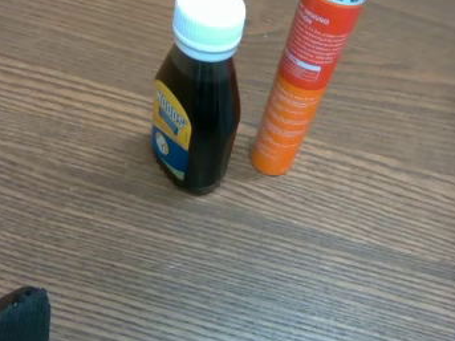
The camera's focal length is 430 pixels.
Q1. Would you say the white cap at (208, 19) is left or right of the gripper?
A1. For the white cap at (208, 19), it's left.

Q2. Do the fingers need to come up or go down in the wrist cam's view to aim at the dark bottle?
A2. Up from the camera's view.

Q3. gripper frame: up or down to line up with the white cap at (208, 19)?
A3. The gripper should go up.

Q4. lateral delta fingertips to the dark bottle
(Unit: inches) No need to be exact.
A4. Probably 1 inch left.

